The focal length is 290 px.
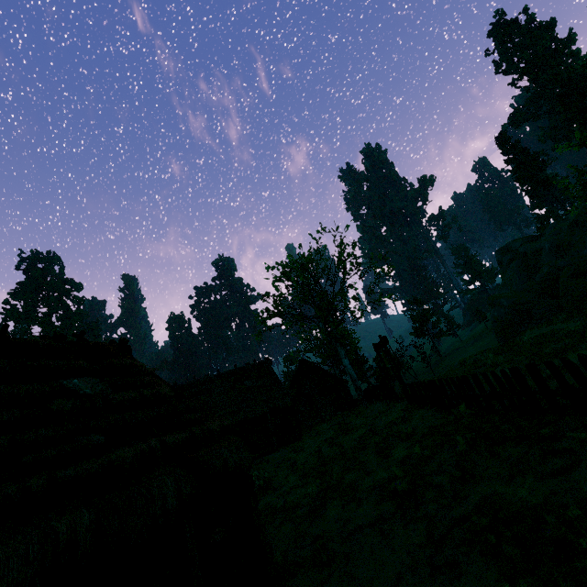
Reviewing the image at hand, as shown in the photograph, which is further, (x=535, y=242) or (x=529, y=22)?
(x=529, y=22)

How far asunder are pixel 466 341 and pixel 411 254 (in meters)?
34.9

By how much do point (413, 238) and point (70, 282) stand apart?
8710 cm

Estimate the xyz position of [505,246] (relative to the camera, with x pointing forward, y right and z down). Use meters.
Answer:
(47.03, 34.02, -7.57)

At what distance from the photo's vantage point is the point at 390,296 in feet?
97.2

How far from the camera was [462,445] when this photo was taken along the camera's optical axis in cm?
773

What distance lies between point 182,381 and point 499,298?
73782 millimetres

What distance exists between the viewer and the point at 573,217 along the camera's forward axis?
1416 inches

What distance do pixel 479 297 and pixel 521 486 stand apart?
7693 cm

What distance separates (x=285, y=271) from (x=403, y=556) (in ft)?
73.1

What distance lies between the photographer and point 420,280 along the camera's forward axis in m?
79.4

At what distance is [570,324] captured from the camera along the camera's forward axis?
833 inches

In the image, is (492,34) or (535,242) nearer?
(535,242)

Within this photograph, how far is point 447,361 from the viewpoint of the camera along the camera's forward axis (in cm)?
4328

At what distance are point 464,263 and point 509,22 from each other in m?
44.5

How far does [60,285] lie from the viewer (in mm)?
66938

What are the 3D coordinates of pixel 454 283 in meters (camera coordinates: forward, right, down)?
(77.12, 42.30, -2.53)

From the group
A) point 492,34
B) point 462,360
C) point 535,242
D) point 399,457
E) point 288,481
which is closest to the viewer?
point 399,457

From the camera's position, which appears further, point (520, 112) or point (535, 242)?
point (520, 112)

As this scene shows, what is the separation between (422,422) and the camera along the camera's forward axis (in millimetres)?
12164

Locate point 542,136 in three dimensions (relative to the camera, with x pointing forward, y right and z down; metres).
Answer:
(53.34, 45.26, -28.59)

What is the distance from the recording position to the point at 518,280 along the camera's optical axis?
39.8 m

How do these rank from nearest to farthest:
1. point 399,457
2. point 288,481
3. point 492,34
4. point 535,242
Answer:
point 399,457 → point 288,481 → point 535,242 → point 492,34
